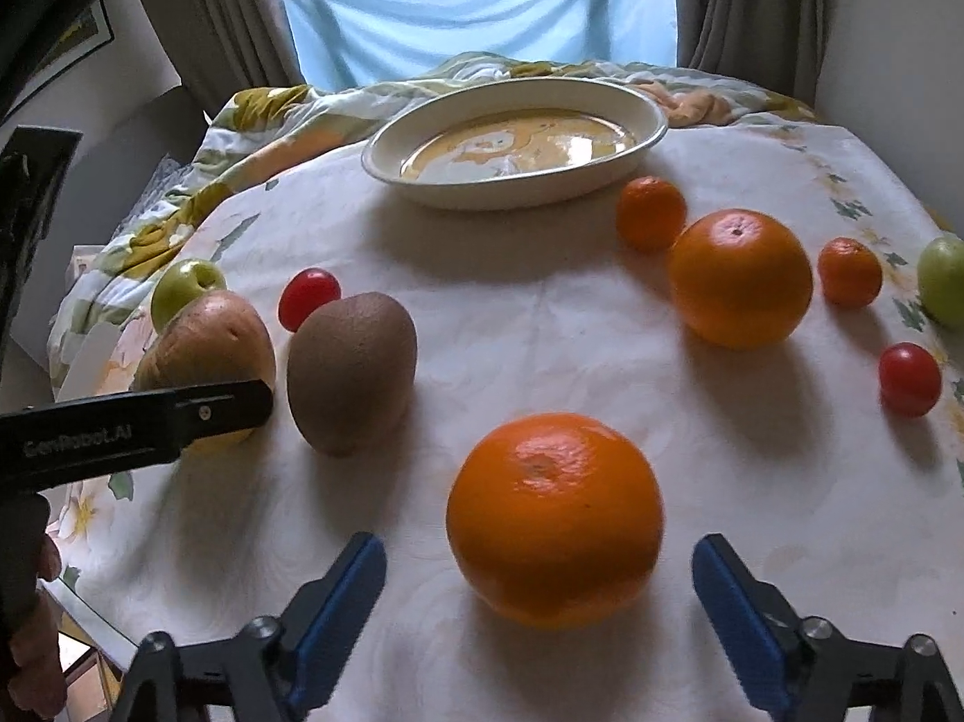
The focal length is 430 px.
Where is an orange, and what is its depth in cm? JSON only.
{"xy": [553, 504], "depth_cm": 9.2}
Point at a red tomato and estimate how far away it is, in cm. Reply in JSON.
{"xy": [310, 289], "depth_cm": 17.6}
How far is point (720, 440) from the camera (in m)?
0.143
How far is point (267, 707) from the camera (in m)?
0.046
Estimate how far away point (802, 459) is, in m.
0.135
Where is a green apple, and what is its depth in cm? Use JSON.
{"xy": [187, 279], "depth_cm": 17.3}
